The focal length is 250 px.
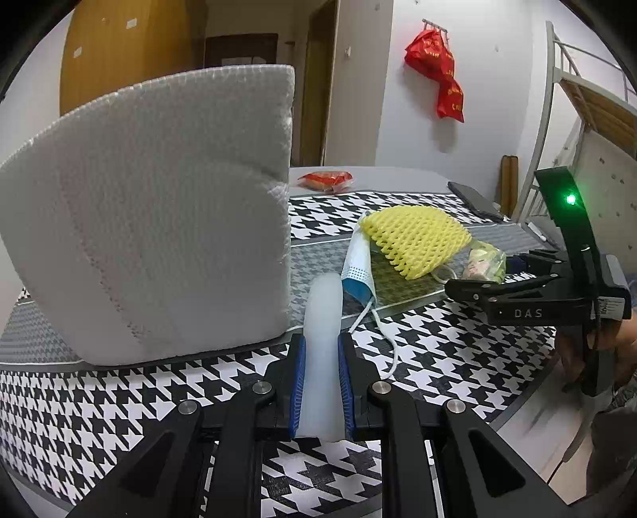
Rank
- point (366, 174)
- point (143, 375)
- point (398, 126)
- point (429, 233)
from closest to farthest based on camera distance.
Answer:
point (143, 375), point (429, 233), point (366, 174), point (398, 126)

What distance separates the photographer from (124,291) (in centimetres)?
9.8

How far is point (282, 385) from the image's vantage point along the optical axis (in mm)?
82

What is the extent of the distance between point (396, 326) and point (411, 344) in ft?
0.064

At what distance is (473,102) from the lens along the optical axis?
112.6 centimetres

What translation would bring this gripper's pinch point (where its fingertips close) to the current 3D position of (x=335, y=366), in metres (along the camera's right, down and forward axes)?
(0.008, 0.008, -0.018)

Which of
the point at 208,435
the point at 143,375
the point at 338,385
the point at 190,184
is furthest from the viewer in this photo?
the point at 143,375

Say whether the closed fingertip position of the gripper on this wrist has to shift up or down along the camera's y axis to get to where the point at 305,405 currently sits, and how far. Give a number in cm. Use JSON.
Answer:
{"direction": "down", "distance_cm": 2.4}

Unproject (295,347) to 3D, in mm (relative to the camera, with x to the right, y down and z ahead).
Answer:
(-12, 32, 108)

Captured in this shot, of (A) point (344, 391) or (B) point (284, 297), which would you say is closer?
(A) point (344, 391)

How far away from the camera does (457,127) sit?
1247 millimetres

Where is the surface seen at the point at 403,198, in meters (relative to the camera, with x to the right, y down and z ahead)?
(0.143, -0.137, 0.392)

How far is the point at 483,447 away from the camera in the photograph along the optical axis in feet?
0.152

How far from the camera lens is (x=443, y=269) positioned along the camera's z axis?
237mm

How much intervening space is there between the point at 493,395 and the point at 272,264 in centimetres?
18.0

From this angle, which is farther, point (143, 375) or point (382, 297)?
point (382, 297)

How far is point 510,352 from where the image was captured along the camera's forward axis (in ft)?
0.530

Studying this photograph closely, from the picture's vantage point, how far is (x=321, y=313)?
138mm

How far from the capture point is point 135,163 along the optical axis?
0.066 metres

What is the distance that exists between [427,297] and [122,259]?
0.228 m

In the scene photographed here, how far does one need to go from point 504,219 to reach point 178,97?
555 mm

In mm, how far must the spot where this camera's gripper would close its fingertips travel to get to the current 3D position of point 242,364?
60

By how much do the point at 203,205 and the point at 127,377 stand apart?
0.140 metres

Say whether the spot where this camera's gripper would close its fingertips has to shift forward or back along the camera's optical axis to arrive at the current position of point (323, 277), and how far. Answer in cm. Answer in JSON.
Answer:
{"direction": "forward", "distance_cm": 2.9}

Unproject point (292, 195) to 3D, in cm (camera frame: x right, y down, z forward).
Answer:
(-4.3, -12.5, 35.8)

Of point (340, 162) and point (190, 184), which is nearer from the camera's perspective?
point (190, 184)

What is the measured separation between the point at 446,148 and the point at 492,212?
1.327 m
